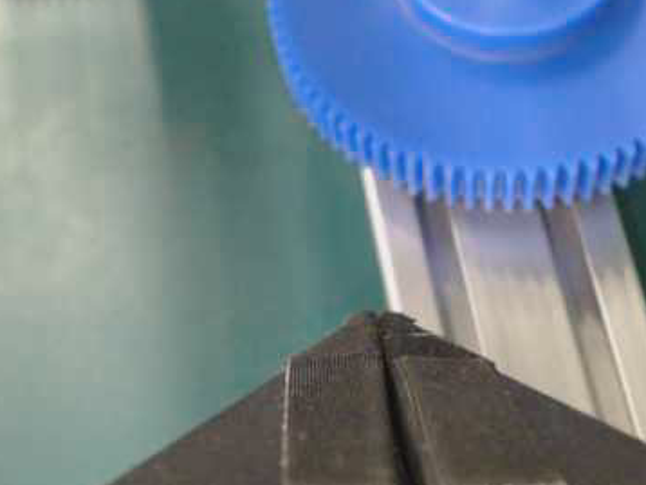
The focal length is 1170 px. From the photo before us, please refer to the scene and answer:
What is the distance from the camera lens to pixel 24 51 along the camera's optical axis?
357 millimetres

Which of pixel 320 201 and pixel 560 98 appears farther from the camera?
pixel 320 201

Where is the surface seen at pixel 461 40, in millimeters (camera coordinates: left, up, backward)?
(-32, 47, -275)

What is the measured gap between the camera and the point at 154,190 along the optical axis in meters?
0.33

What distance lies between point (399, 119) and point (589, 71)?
45mm

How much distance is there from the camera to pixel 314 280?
31.1 cm

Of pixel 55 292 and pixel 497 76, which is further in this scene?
pixel 55 292

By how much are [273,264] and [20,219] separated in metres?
0.07

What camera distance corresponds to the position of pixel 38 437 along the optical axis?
29.9 centimetres

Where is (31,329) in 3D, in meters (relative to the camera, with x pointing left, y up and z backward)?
(0.078, -0.023, -0.313)

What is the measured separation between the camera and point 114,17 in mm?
359

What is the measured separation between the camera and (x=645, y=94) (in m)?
0.27

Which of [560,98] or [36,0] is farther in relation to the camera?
[36,0]

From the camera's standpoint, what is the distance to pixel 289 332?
1.000 feet

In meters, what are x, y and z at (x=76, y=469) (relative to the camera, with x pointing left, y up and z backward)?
(0.062, -0.057, -0.293)

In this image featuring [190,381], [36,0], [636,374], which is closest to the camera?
[636,374]

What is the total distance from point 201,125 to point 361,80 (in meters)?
0.07

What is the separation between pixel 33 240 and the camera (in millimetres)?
326

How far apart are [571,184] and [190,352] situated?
10.7 centimetres

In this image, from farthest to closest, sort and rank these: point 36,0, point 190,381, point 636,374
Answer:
point 36,0, point 190,381, point 636,374

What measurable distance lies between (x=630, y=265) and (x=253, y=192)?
10.5cm

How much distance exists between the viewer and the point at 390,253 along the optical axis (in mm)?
292
